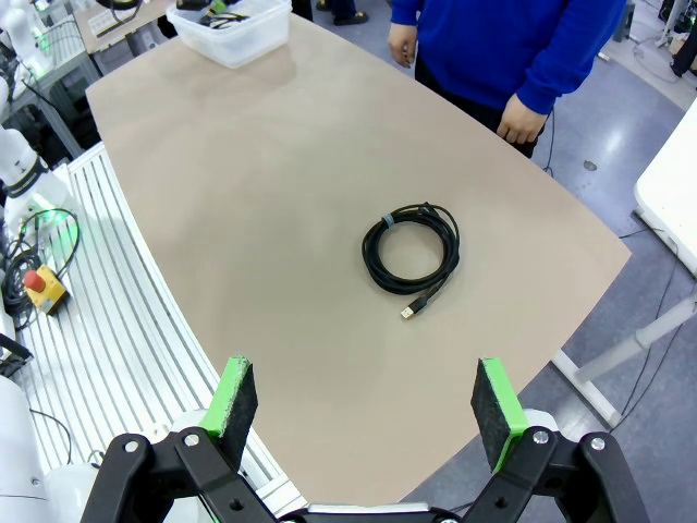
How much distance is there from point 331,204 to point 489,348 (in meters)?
0.308

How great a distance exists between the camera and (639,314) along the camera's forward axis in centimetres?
137.1

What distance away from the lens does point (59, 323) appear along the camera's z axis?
0.666m

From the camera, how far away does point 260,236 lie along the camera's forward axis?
0.566 m

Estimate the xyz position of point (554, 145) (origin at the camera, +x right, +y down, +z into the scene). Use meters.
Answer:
(1.105, -0.661, 1.873)

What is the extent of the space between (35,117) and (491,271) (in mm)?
3105

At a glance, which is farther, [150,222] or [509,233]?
[150,222]

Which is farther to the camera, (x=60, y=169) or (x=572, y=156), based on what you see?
(x=572, y=156)

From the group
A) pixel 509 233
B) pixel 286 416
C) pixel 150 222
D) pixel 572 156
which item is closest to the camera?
pixel 286 416

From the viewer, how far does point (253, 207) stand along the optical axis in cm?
59.3

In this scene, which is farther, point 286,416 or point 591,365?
point 591,365

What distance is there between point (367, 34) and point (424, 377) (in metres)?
2.722

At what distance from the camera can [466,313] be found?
0.495 m

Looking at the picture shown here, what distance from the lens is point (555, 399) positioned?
1.246 meters

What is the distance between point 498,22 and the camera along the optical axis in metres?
0.634

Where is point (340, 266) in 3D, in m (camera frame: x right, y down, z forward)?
(-0.016, -0.001, 0.537)

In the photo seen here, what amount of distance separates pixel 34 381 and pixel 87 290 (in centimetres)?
23.9

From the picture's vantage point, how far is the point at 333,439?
425 millimetres

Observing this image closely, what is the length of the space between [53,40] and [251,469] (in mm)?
2536

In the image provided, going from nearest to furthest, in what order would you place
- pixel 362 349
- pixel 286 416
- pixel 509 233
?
pixel 286 416
pixel 362 349
pixel 509 233

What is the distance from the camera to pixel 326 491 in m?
0.395

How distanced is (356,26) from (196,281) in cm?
272.7

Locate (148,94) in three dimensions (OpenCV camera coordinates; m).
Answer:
(-0.484, -0.411, 0.785)
